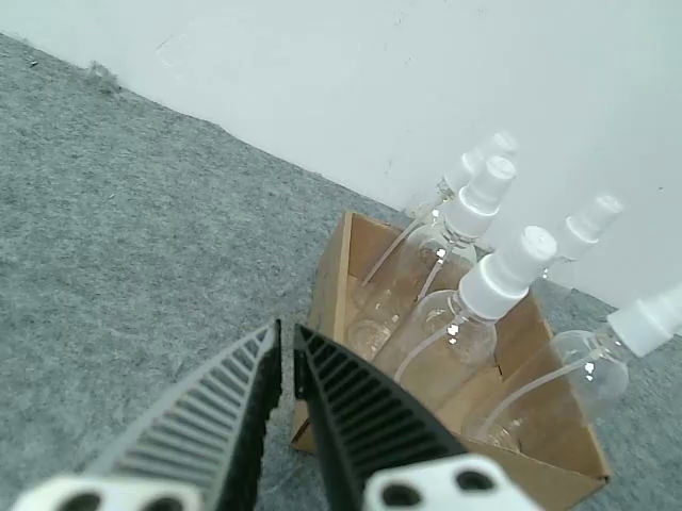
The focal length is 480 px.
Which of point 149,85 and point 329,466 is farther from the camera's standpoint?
point 149,85

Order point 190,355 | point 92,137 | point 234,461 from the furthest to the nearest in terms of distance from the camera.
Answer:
point 92,137 > point 190,355 > point 234,461

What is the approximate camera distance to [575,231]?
33.9 cm

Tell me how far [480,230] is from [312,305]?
0.14m

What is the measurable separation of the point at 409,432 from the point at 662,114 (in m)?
0.54

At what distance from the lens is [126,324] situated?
0.950 ft

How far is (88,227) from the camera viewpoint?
34.2 cm

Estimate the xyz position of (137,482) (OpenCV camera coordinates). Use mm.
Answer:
(-30, 33, 72)

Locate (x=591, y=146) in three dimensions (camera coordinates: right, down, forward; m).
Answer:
(0.266, -0.121, 0.515)

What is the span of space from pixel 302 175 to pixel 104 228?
0.748 ft

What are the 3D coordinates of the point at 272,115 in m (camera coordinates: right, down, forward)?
(-0.079, -0.164, 0.546)

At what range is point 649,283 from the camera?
602mm

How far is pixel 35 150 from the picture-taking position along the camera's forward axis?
1.264ft

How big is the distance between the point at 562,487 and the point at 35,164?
419 mm

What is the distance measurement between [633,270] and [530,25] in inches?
12.90

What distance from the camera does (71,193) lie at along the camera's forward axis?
36.3 cm

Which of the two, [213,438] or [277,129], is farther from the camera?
[277,129]

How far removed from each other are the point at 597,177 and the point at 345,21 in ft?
1.04

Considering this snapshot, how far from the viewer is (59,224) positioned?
1.094 ft

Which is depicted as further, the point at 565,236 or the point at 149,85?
the point at 149,85

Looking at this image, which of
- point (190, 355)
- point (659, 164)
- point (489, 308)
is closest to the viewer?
point (489, 308)

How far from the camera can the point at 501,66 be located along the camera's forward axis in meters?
0.48

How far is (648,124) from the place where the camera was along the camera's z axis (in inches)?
19.38
